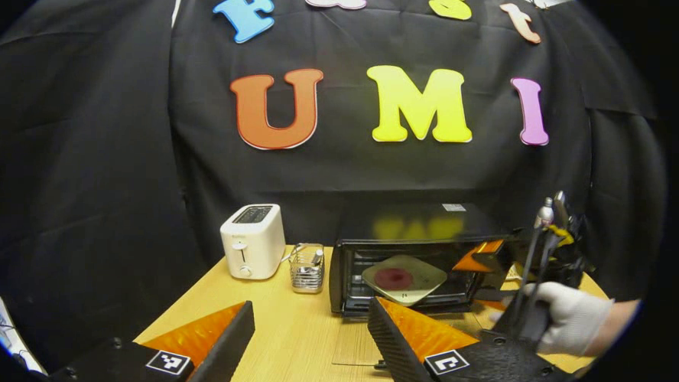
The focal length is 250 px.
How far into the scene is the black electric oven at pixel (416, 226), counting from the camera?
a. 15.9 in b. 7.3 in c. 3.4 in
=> a. 15.9 in
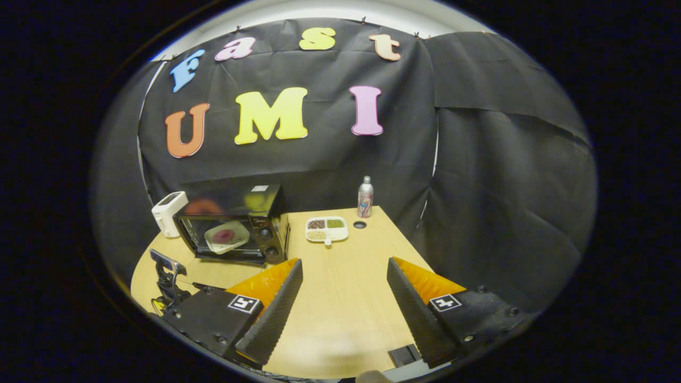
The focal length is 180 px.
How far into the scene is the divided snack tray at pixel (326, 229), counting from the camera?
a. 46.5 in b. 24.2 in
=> b. 24.2 in
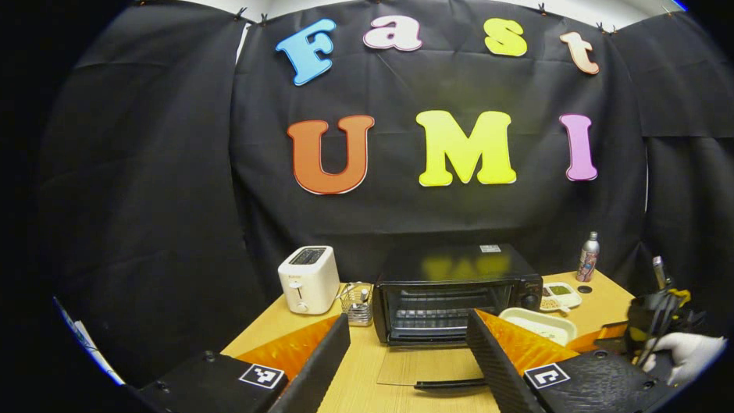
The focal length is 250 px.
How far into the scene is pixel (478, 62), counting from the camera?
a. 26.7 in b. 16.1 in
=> a. 26.7 in
